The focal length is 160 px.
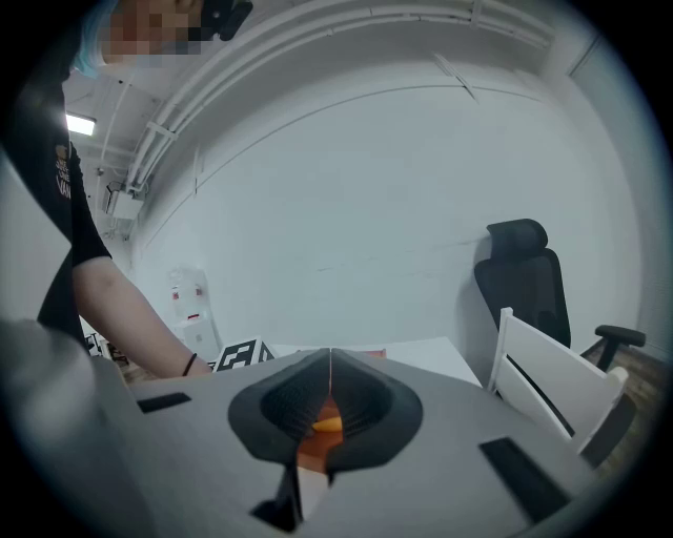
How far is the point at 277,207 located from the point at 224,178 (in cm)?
70.8

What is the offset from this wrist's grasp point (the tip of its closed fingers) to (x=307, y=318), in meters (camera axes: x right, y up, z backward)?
(-0.161, -0.244, -0.782)

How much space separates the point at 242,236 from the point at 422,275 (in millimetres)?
1144

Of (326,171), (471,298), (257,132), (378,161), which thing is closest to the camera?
(471,298)

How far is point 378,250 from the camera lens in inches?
30.19

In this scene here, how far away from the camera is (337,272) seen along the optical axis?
828 millimetres

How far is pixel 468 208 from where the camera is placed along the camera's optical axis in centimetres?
63.1

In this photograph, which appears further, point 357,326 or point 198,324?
point 198,324

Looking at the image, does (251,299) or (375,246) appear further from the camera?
(251,299)

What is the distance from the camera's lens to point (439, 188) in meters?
0.666

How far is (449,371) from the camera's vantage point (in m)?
0.297

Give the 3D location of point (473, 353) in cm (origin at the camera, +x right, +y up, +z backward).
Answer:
(74.1, -46.5, -63.6)

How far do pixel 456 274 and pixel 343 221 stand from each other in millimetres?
633

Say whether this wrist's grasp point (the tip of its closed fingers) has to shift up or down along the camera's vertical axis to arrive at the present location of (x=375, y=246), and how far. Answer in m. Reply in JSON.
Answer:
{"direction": "up", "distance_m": 0.159}

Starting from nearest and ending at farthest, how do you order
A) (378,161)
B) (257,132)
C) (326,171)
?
(378,161) → (326,171) → (257,132)

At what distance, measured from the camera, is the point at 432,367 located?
33.6 cm

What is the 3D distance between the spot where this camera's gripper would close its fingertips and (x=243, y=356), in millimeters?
135

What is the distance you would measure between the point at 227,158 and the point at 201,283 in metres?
1.130

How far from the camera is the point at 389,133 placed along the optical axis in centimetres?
71.0

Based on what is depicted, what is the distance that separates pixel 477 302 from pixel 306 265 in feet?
3.052

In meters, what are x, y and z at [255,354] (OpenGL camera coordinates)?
(-0.098, -0.105, -0.165)

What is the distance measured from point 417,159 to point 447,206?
0.962 ft

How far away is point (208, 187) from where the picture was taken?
1140 millimetres

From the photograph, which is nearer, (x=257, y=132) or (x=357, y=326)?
(x=357, y=326)

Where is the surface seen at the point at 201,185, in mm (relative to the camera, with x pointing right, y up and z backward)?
(-1339, 817, -1184)

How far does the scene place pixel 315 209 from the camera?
0.844 m

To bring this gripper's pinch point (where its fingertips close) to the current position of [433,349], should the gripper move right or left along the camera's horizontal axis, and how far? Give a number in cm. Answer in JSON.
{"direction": "right", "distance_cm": 30.8}
